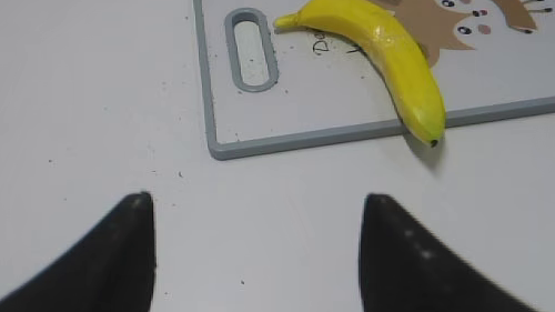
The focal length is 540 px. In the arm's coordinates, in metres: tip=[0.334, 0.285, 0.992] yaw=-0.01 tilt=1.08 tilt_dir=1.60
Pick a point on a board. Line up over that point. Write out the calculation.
Board: at (289, 111)
Spot straight below the gripper: below the picture
Error right in the picture ≈ 0.013 m
Error up in the picture ≈ 0.226 m
Picture right, in the arm's axes = (cos(yaw), sin(yaw)) = (cos(-0.01), sin(-0.01)) = (1.000, -0.010)
Picture up, in the arm's axes = (-sin(yaw), cos(yaw)) = (0.010, 1.000)
Move = error right × picture right + error up × picture up = 0.013 × (1.000, -0.010) + 0.226 × (0.010, 1.000) = (0.015, 0.226) m
New position = tip + move = (0.334, 0.285) + (0.015, 0.226) = (0.349, 0.511) m
Distance to move = √(0.015² + 0.226²) = 0.226 m
Lined up before the move (within 0.02 m)? 0.226 ≥ 0.02, so no
